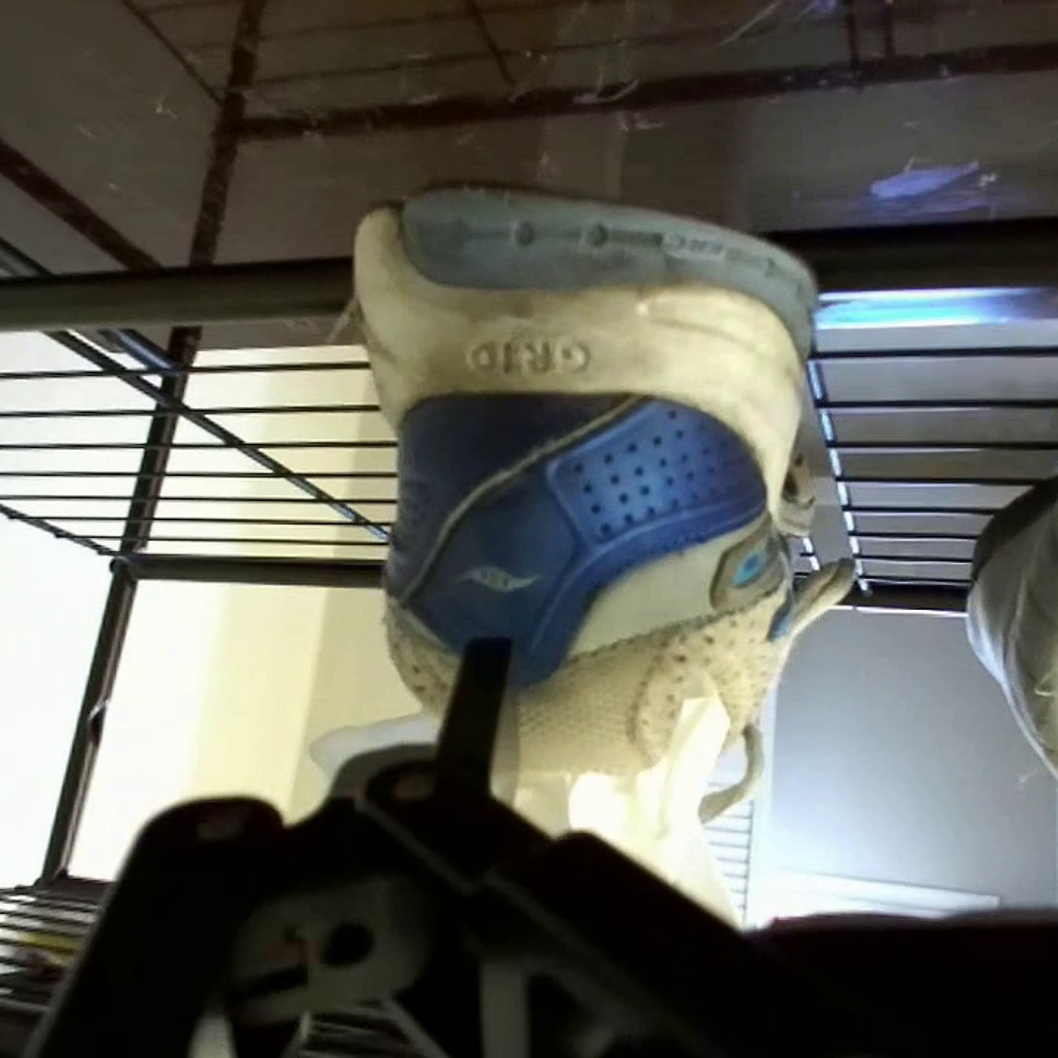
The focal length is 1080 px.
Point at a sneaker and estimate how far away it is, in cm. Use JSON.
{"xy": [585, 328], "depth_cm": 16.9}
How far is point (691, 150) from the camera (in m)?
0.438
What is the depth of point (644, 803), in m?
0.192
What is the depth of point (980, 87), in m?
0.381
